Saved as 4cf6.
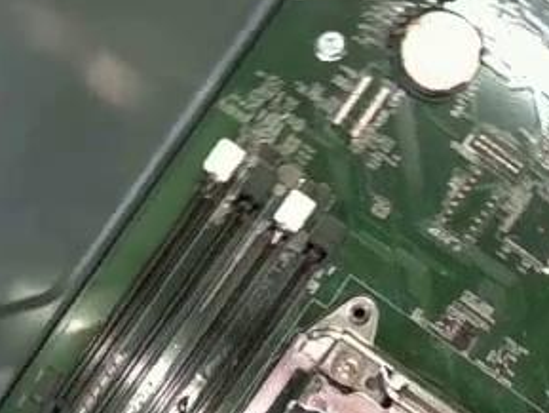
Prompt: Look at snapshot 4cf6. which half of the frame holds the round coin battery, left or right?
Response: right

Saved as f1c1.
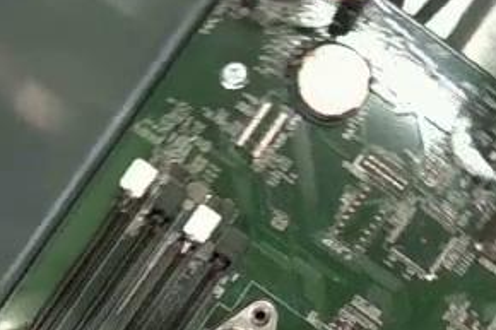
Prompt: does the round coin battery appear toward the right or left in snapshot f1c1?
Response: right

